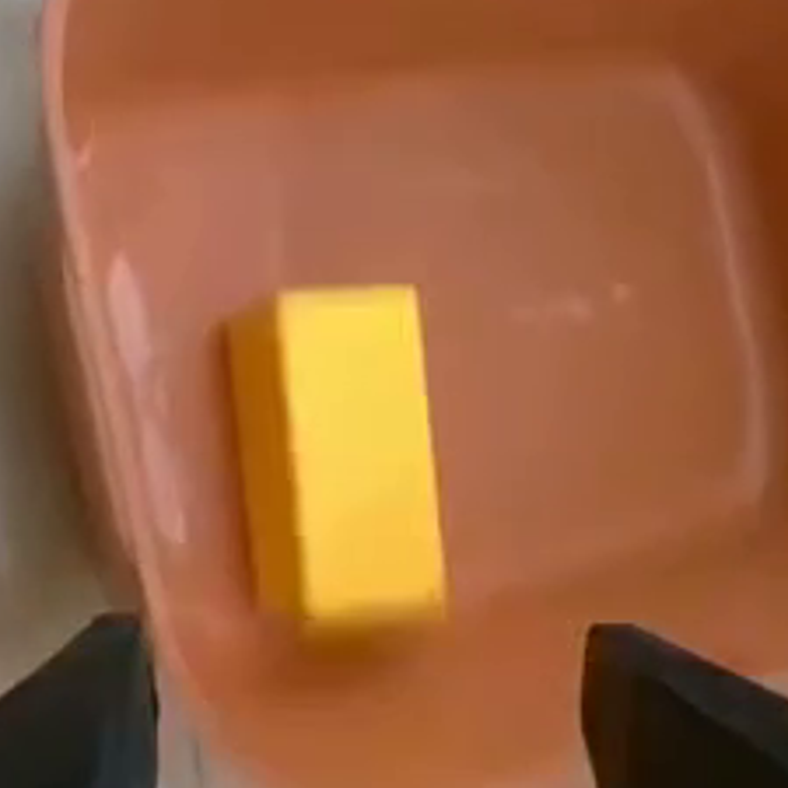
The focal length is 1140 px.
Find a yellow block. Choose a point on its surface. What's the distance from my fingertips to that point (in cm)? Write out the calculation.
Where the fingertips would meet: pixel (382, 665), depth ≈ 10.9 cm
Yellow block: pixel (334, 450), depth ≈ 22.0 cm
Ahead = object depth - fingertip depth = 22.0 - 10.9 = 11.1 cm
Right of the fingertips ≈ 0.2 cm
Down from the fingertips ≈ -2.3 cm
Straight-line distance = √(ahead² + right² + down²) = √(11.1² + 0.2² + (-2.3)²) = 11.3 cm
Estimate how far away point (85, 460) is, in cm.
20.9
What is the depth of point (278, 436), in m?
0.221
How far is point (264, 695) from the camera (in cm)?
22.2
